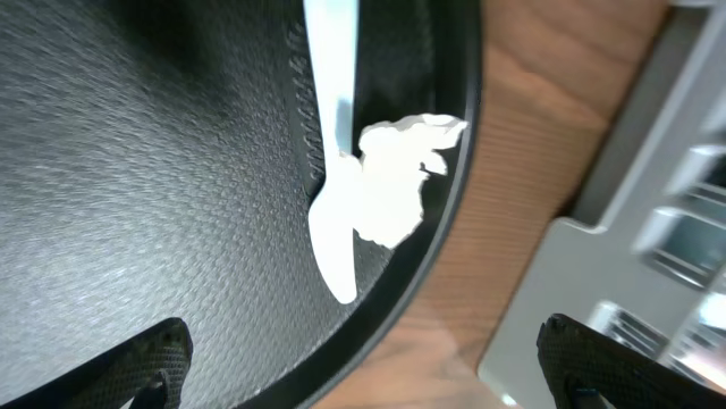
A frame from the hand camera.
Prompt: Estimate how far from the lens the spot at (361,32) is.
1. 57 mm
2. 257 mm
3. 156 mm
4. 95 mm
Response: 3.

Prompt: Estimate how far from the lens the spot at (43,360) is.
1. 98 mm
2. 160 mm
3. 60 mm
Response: 2.

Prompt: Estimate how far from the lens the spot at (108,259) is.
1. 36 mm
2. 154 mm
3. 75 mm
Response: 2.

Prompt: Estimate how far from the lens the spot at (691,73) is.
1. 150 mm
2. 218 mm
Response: 2.

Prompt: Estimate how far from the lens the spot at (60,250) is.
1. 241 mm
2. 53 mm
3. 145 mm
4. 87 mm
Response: 3.

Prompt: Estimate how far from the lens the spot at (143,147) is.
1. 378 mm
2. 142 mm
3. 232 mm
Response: 2.

